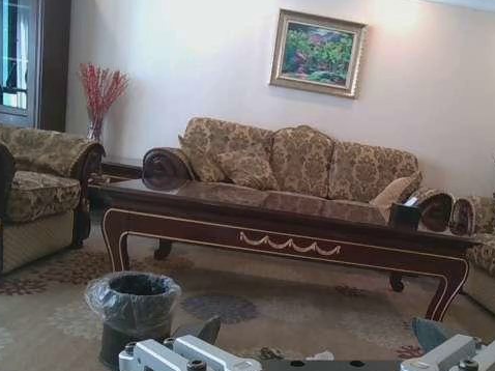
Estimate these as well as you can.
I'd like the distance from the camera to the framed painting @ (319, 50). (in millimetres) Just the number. 3643
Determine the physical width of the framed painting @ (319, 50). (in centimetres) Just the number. 77.5
